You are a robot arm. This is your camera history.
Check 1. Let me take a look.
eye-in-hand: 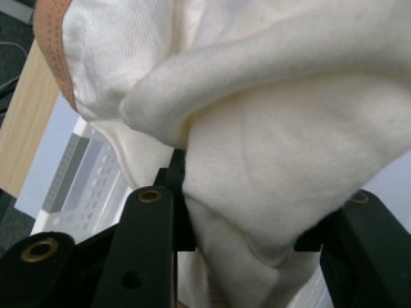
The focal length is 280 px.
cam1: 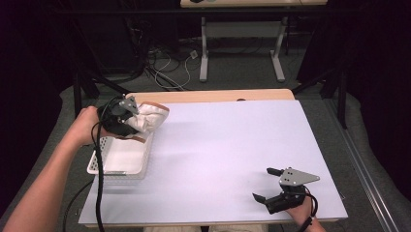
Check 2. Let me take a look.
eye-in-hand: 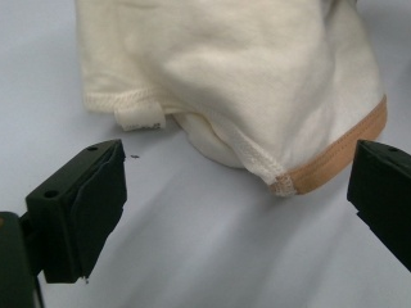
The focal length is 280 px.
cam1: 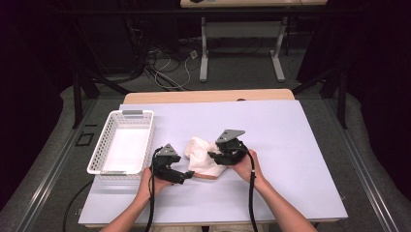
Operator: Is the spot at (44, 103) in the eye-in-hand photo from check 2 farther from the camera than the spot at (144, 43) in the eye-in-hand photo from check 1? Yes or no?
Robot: yes
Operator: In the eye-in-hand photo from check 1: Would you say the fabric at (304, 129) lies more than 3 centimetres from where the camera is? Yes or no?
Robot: yes
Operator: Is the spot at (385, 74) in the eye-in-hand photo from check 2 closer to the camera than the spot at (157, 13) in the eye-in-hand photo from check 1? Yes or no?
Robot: no
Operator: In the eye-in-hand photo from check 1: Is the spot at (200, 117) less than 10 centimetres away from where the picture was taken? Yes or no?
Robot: yes
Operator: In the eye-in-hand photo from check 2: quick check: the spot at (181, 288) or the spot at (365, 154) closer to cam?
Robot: spot at (365, 154)
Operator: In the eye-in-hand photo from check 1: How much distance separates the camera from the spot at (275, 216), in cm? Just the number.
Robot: 6.8
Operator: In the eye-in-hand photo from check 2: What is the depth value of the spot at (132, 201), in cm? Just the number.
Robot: 11.9
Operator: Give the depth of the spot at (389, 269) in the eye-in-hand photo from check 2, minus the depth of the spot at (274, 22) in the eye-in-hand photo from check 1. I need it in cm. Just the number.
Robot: 6.3
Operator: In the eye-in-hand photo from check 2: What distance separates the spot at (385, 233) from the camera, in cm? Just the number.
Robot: 7.4
